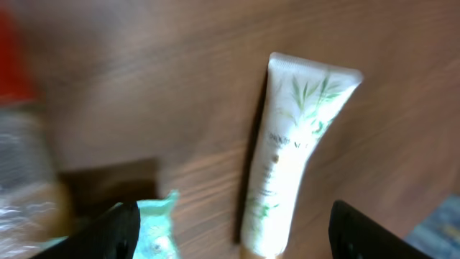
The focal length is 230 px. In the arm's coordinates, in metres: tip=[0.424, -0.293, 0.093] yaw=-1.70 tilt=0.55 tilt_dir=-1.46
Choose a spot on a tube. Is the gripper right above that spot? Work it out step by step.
Tube: pixel (310, 86)
Going straight down, the gripper lands at: (163, 138)
Offset right in the image ≈ 0.114 m
Offset up in the image ≈ 0.035 m
Image right, in the arm's axes = (cos(yaw), sin(yaw)) = (cos(-1.70), sin(-1.70)) = (-0.129, -0.992)
Image up, in the arm's axes = (-sin(yaw), cos(yaw)) = (0.992, -0.129)
Move = offset right * image right + offset up * image up = 0.114 * (-0.129, -0.992) + 0.035 * (0.992, -0.129) = (0.020, -0.118) m
New position = tip + move = (0.424, -0.293) + (0.020, -0.118) = (0.444, -0.411) m
Distance to move = sqrt(0.020^2 + (-0.118)^2) = 0.120 m
Lined up (within 0.02 m)? 0.120 >= 0.02, so no
